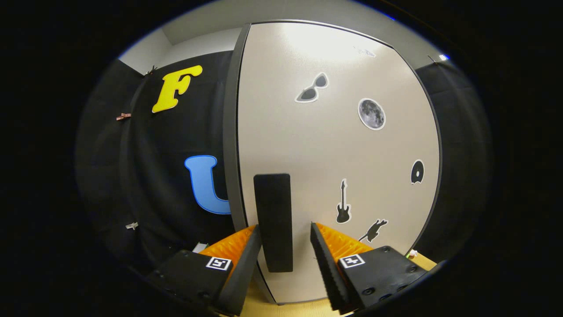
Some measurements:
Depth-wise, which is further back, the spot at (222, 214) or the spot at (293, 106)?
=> spot at (222, 214)
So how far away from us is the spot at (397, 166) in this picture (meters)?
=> 0.16
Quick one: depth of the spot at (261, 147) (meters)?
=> 0.15
